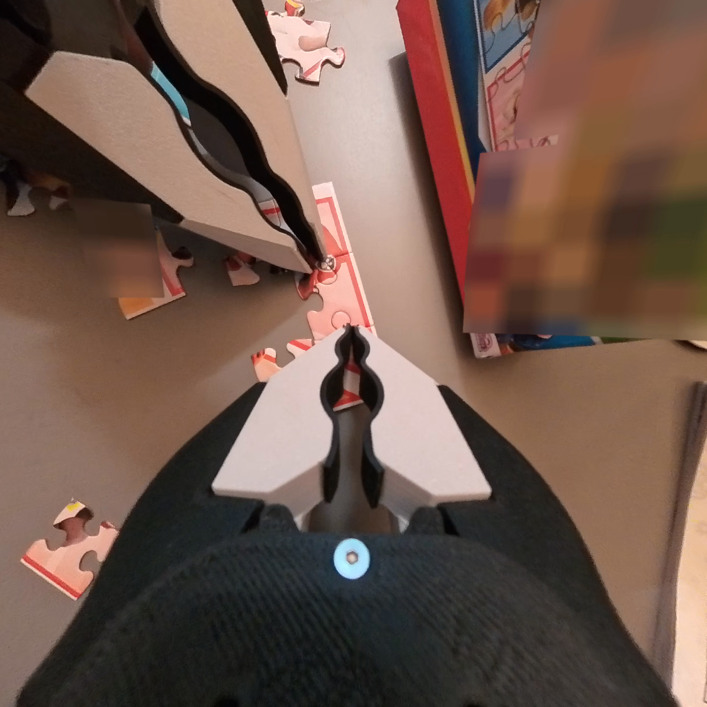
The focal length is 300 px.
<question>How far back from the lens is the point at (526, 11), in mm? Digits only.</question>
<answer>97</answer>
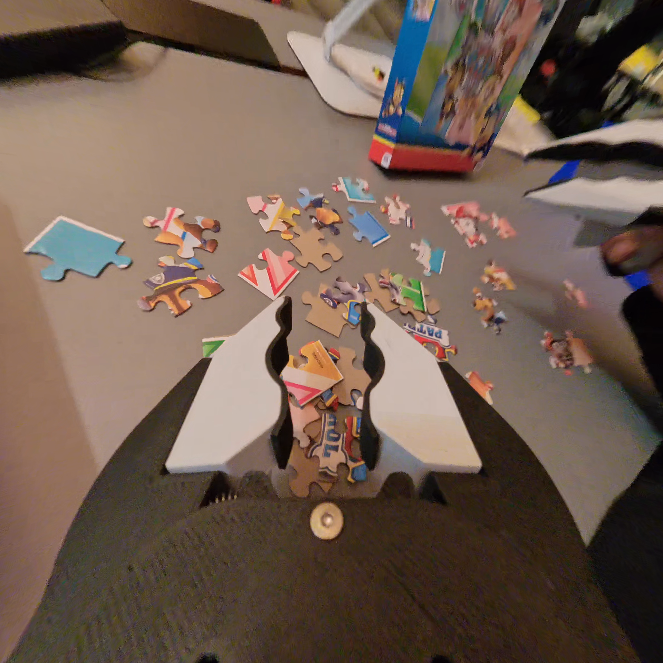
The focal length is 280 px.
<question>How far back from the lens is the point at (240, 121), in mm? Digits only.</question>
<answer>285</answer>
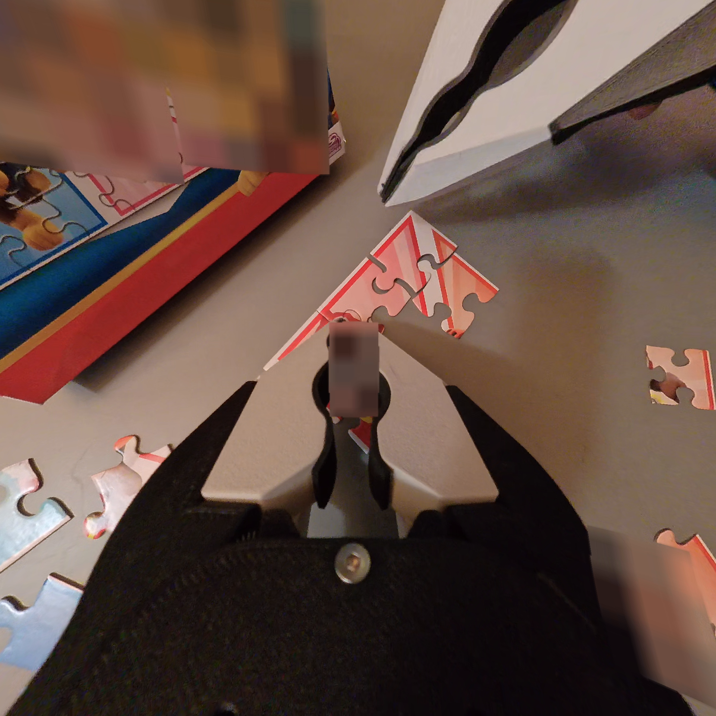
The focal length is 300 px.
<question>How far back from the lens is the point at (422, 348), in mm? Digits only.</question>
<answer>159</answer>
